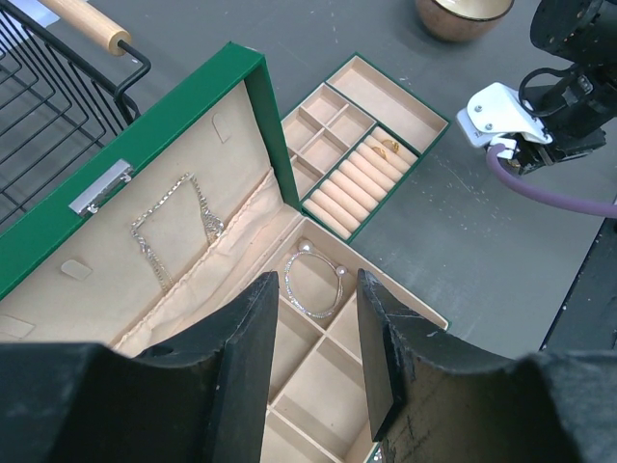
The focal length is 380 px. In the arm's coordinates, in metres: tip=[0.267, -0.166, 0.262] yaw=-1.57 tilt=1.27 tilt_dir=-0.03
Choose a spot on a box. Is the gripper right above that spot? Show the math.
Box: at (80, 280)
Where the gripper would land: (298, 345)
Offset right in the image: about -0.129 m
Offset up in the image: about 0.016 m
Image right, in the arm's axes = (cos(yaw), sin(yaw)) = (cos(-1.57), sin(-1.57)) = (0.001, -1.000)
Image up, in the arm's axes = (-sin(yaw), cos(yaw)) = (1.000, 0.001)
Move = offset right * image right + offset up * image up = -0.129 * (0.001, -1.000) + 0.016 * (1.000, 0.001) = (0.016, 0.129) m
New position = tip + move = (0.267, -0.166) + (0.016, 0.129) = (0.283, -0.037) m
Distance to move = sqrt(0.016^2 + 0.129^2) = 0.130 m
Lined up (within 0.02 m)? 0.130 >= 0.02, so no
